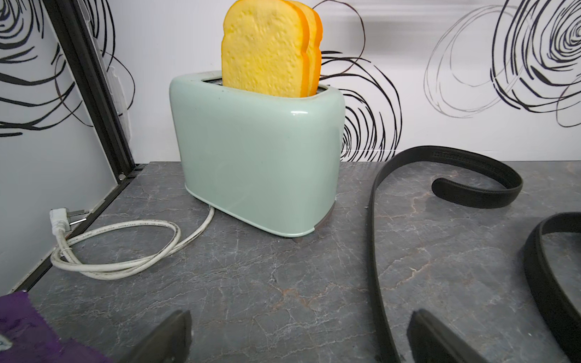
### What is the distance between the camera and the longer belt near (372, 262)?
~24.9cm

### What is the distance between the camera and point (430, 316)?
~8.2cm

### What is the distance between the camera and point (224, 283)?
~24.8cm

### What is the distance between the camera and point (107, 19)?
~39.4cm

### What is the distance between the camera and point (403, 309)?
~23.2cm

